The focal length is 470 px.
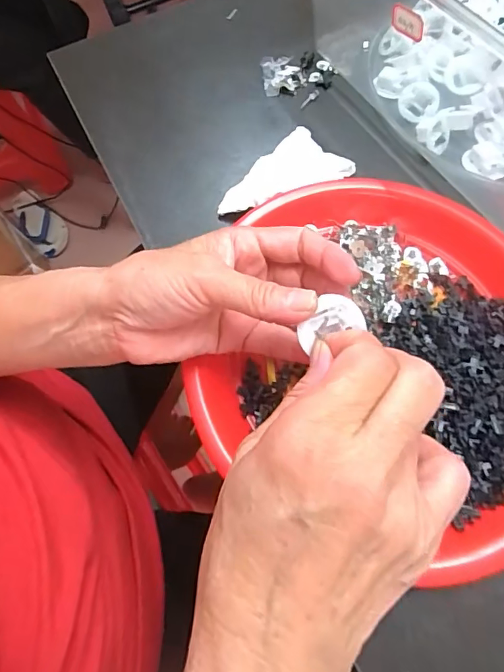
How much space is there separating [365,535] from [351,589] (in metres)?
0.019

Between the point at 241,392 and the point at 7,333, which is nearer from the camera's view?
the point at 7,333

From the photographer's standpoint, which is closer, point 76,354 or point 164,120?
point 76,354

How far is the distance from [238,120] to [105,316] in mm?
232

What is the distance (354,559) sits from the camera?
18.1 cm

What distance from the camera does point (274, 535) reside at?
0.589ft

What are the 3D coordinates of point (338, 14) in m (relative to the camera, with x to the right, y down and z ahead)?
(0.085, -0.312, 0.394)

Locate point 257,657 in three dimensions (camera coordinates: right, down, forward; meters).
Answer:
(0.000, 0.097, 0.182)

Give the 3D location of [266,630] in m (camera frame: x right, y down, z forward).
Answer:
(0.003, 0.089, 0.182)

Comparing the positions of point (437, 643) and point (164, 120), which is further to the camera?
point (164, 120)

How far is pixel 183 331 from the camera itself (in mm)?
258

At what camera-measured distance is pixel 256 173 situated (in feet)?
1.136

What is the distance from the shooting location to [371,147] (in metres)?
0.379

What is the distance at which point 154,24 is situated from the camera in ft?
1.348

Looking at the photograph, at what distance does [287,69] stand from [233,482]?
0.365 metres

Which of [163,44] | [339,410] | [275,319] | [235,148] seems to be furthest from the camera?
[163,44]

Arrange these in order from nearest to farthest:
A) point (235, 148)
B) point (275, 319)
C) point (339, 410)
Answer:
point (339, 410)
point (275, 319)
point (235, 148)

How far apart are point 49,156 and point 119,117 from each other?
662mm

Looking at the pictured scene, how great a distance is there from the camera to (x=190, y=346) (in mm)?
265

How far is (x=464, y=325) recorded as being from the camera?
1.032ft

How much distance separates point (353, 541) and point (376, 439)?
0.032 metres

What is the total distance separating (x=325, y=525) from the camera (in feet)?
0.578

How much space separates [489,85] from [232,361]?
313 mm
